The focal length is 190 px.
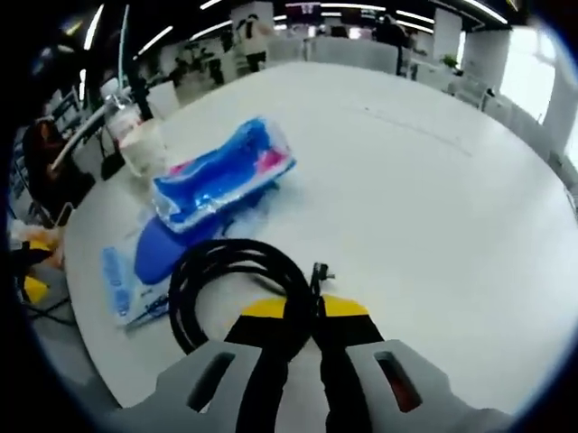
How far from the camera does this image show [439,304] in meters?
0.112

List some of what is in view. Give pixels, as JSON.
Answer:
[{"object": "cable coil", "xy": [226, 275]}]

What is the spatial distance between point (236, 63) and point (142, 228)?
4102 mm

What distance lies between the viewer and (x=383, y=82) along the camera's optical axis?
1.630 feet

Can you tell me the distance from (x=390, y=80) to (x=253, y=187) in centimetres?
71.4

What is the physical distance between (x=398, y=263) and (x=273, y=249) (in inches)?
4.07

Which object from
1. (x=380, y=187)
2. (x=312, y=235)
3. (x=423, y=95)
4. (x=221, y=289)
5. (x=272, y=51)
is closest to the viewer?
(x=221, y=289)

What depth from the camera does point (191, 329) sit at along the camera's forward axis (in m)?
0.098

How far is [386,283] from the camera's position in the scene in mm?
131

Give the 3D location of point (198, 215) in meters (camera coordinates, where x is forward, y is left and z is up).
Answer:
(0.148, 0.086, -0.003)

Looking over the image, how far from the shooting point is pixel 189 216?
5.90 inches

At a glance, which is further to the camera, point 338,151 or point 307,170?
point 338,151

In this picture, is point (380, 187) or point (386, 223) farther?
point (380, 187)

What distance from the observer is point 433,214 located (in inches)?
6.58

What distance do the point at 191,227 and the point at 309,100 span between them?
0.348m

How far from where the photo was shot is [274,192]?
196 mm

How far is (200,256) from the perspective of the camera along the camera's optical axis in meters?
0.130

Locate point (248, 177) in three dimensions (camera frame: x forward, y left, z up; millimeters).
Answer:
(170, 45, 32)
